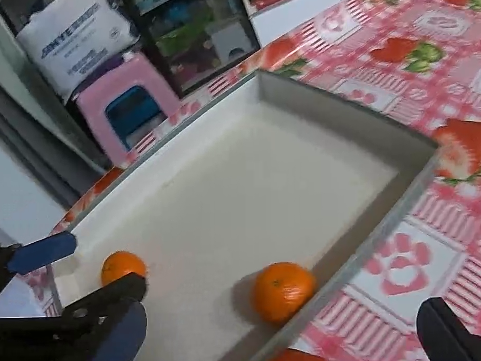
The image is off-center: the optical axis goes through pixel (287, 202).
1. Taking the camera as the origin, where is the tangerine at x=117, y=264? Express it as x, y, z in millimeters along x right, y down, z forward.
[-122, 41, 218]
